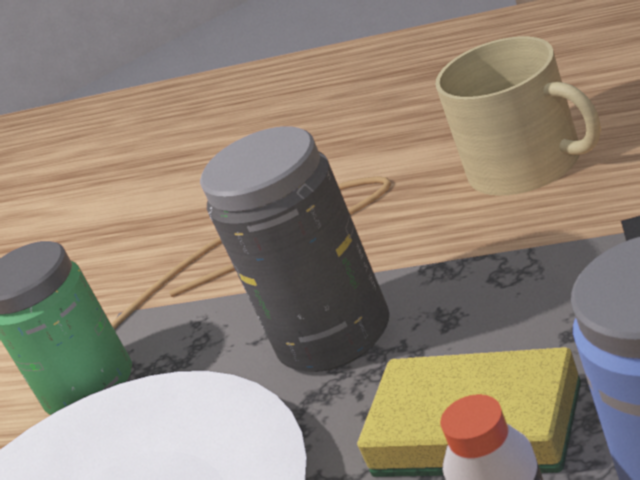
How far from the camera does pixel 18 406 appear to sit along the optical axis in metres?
0.91

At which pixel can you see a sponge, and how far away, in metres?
(438,381), 0.717 metres

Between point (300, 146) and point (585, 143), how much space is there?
0.23 metres

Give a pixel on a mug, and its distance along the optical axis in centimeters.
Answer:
[516,119], 87.2 centimeters

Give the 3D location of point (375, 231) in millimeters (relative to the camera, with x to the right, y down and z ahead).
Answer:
(42, -6, 933)

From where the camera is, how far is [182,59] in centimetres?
384.6

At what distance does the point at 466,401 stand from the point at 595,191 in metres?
0.33

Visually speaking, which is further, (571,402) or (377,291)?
(377,291)

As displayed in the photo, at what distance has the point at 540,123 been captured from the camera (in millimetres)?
879

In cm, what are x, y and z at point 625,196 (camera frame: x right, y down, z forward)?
(21.2, -3.0, 85.5)

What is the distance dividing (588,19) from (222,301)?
0.43 metres

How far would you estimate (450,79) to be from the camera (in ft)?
3.05

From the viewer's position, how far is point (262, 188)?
0.73 meters

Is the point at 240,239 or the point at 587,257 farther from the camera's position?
the point at 587,257

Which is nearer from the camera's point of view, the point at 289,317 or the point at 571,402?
the point at 571,402

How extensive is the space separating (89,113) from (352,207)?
48.3cm

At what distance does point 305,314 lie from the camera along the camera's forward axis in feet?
2.55

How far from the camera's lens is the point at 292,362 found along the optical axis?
81.0 cm

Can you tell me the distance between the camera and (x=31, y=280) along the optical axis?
0.82 metres
